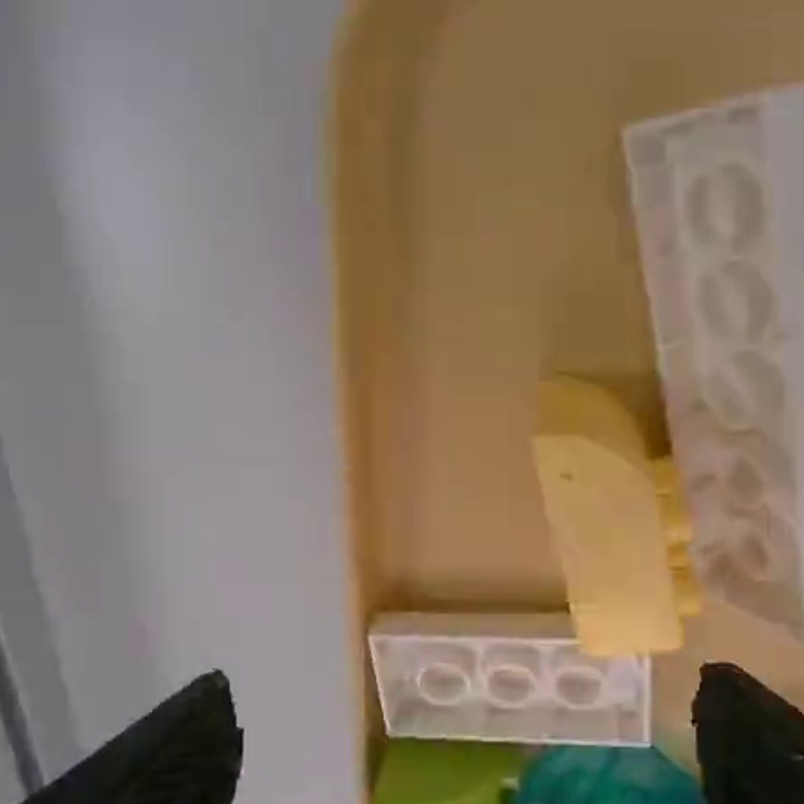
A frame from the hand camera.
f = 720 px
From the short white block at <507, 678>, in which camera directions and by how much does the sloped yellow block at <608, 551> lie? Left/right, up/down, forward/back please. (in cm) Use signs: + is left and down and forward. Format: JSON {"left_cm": -1.7, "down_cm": -3.6, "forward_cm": -3.7}
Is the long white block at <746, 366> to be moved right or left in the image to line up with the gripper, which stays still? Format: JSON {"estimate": "left"}
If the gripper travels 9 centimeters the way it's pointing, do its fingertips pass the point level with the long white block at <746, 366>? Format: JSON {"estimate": true}
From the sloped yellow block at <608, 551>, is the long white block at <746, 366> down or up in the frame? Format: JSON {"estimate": "up"}
